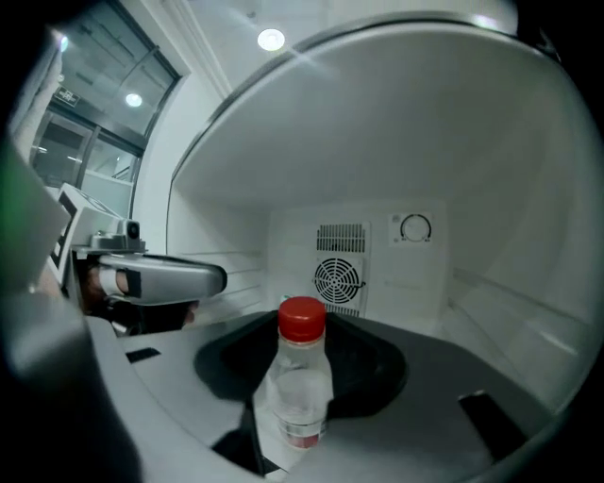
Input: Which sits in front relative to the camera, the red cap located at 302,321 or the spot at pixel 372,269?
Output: It's the red cap located at 302,321.
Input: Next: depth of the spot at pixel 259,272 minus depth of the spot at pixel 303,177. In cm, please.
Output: By about 15.9cm.
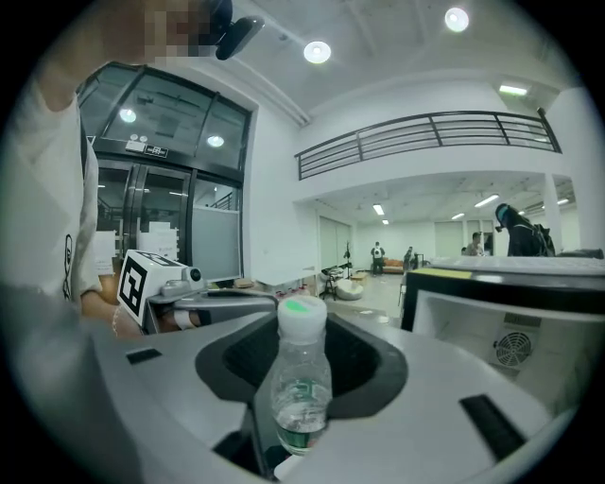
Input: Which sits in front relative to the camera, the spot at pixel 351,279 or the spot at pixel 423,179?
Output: It's the spot at pixel 423,179.
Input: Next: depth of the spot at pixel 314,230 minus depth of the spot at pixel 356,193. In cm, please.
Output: By about 68.6cm.
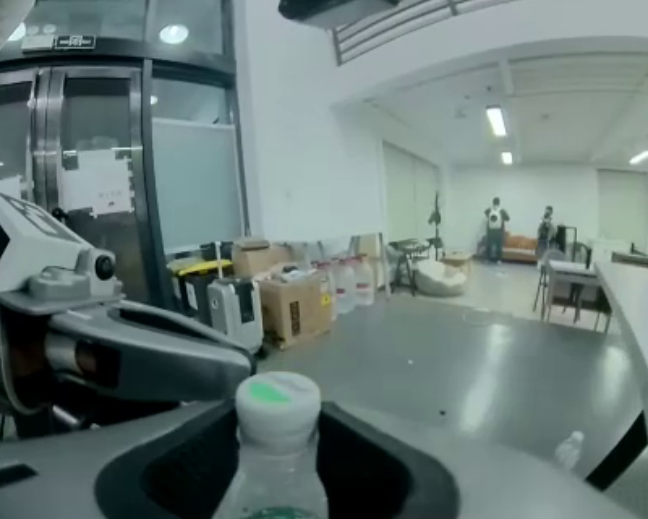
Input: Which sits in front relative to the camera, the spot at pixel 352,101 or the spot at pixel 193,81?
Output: It's the spot at pixel 193,81.
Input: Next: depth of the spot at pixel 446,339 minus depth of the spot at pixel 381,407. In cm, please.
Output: By about 70.8cm.
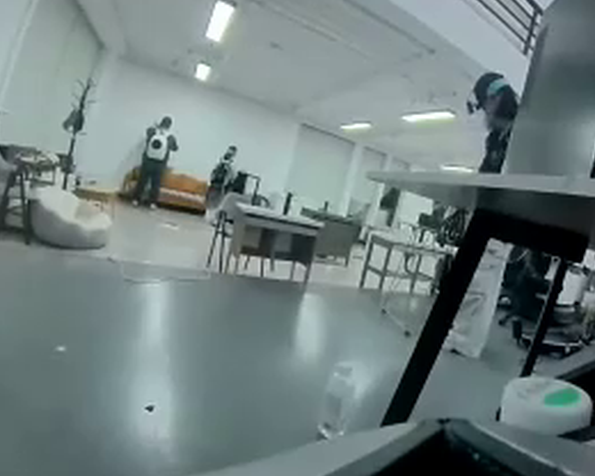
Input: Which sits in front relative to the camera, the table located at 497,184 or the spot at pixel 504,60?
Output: It's the table located at 497,184.
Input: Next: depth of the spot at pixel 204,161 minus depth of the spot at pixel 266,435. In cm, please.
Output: By about 619.4cm.
